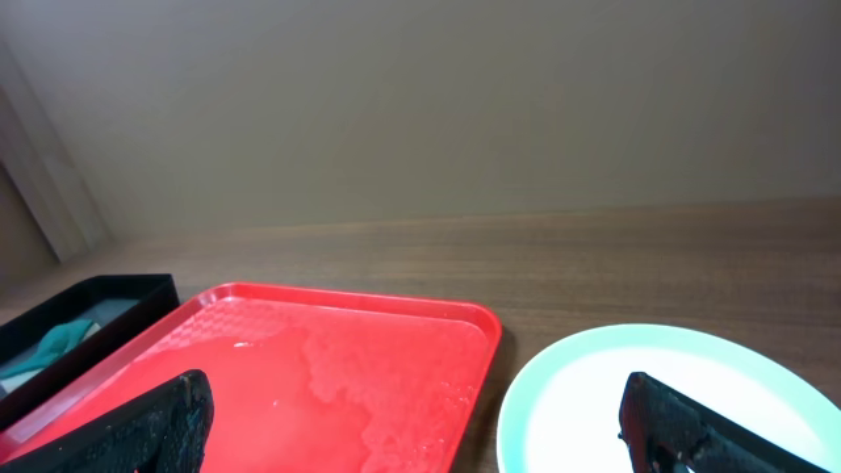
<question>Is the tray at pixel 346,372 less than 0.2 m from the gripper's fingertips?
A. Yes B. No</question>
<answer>B</answer>
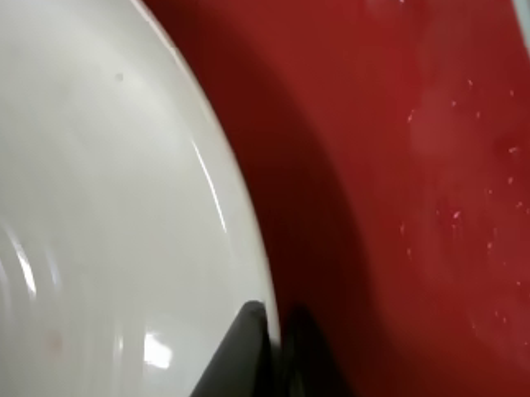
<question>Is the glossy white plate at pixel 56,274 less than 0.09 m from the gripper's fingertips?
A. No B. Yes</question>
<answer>B</answer>
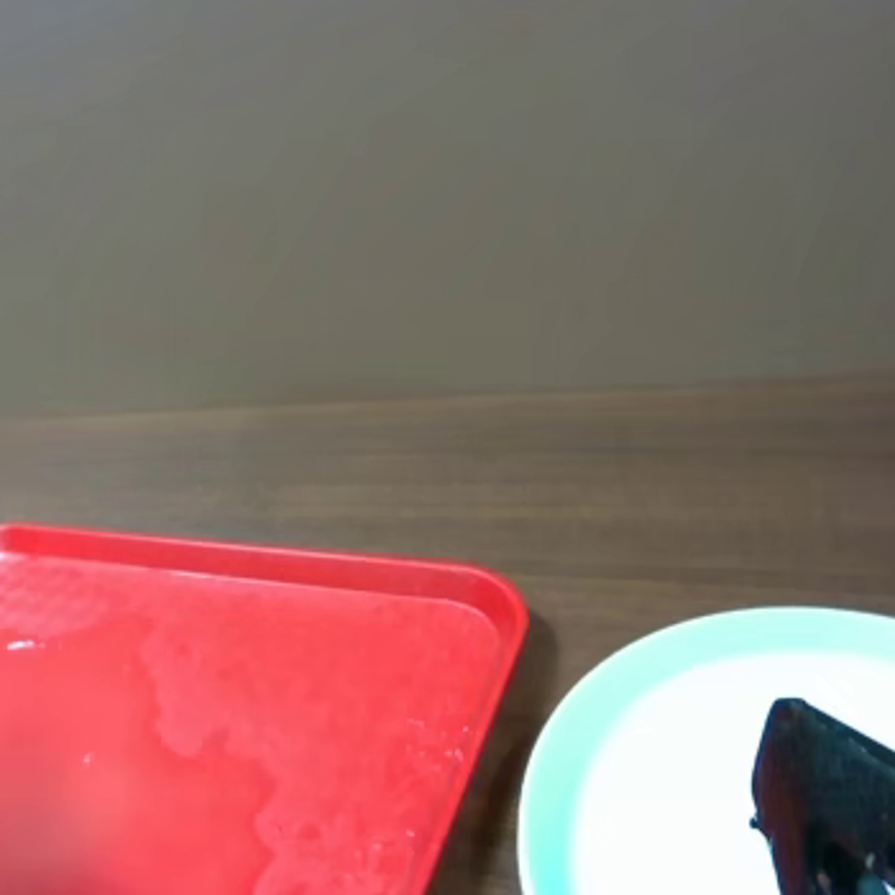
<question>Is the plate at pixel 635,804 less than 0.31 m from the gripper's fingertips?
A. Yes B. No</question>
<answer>A</answer>
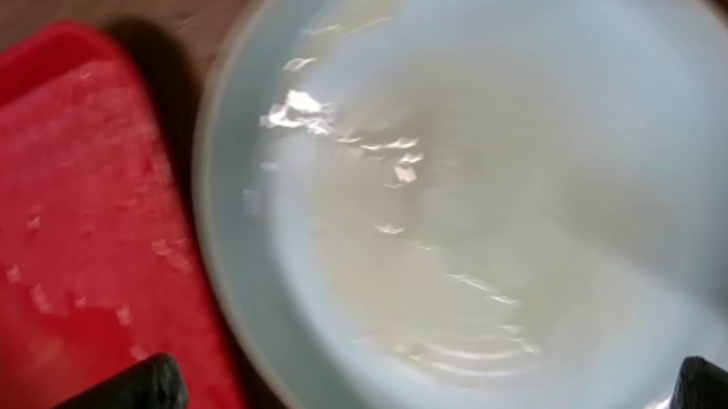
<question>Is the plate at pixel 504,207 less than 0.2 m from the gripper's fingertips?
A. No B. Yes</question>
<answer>B</answer>
